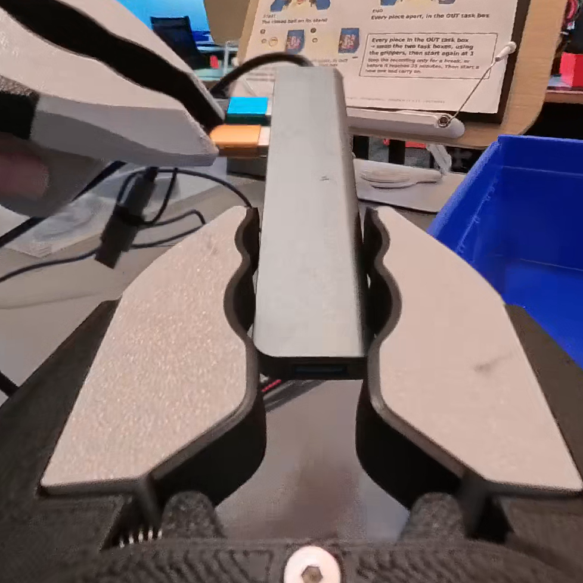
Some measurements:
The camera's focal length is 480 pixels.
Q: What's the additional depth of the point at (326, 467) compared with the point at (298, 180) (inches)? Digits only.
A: 3.0
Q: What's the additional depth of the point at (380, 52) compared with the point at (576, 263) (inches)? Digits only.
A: 3.3
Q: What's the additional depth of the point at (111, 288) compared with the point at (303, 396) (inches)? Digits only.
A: 4.3
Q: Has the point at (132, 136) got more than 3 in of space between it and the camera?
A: yes
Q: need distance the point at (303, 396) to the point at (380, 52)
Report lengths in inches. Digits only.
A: 14.4
